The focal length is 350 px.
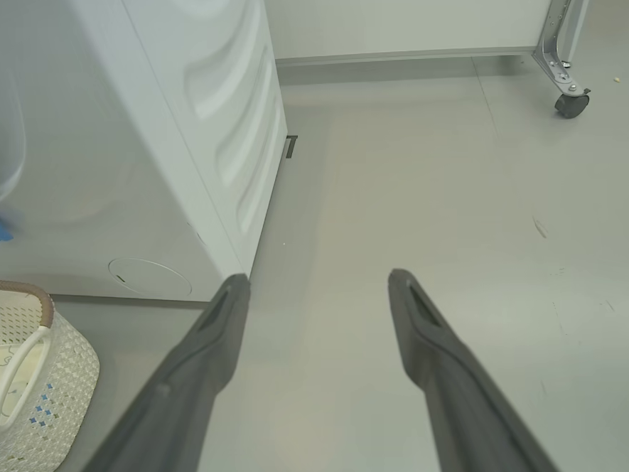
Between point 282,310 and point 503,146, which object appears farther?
point 503,146

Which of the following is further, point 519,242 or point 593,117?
point 593,117

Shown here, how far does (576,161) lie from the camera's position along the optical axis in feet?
2.130

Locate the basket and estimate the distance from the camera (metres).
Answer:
(43, 308), 0.400 metres

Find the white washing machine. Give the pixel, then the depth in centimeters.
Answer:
(149, 159), 30.6 centimeters

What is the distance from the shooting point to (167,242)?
1.323 ft

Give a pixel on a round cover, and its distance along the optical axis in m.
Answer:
[148, 276], 0.477 m

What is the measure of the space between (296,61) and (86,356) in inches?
29.56

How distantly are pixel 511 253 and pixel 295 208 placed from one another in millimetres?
370

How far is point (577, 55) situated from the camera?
880 mm

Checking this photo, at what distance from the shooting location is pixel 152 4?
0.288 metres

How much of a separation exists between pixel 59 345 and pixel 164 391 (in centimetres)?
44.3

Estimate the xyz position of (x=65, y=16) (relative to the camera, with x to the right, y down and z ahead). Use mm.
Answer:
(-157, -138, 217)

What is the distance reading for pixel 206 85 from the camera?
38.9cm

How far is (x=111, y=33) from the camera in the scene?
24.7cm

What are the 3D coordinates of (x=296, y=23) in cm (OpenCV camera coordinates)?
(-4.0, -48.0, 78.8)

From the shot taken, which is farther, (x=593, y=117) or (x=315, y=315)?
(x=593, y=117)

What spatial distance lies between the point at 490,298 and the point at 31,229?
0.605 meters

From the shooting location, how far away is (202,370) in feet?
0.244

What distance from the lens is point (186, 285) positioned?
48.7 cm
